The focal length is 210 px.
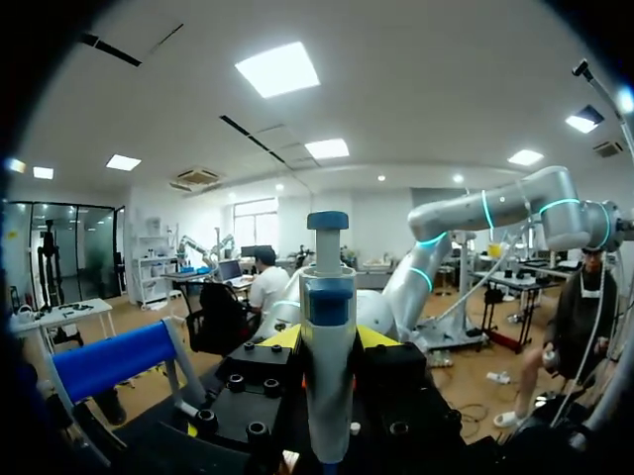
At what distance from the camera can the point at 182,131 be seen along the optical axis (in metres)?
1.844

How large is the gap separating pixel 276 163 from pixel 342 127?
1.600 meters

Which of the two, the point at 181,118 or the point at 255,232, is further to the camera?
the point at 255,232

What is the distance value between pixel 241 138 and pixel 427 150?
2.919 metres

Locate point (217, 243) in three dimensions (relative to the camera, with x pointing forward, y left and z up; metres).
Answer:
(2.938, 1.691, 0.057)

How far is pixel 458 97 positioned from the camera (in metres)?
1.467

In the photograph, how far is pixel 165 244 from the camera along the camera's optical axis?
385.0 cm

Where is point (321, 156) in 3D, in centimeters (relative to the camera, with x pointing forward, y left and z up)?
(328.7, 9.4, 151.9)

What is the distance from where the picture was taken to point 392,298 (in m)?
0.406

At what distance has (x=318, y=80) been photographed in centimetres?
143.4

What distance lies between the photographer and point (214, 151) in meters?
2.648

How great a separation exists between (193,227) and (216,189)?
1470mm

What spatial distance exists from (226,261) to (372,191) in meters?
4.148

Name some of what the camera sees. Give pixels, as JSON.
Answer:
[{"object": "pipette", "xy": [327, 286]}]

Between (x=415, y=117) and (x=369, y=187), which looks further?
(x=369, y=187)

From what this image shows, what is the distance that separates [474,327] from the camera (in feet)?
6.197

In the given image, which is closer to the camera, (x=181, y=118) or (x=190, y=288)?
(x=190, y=288)

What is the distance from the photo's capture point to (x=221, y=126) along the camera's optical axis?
6.572 feet
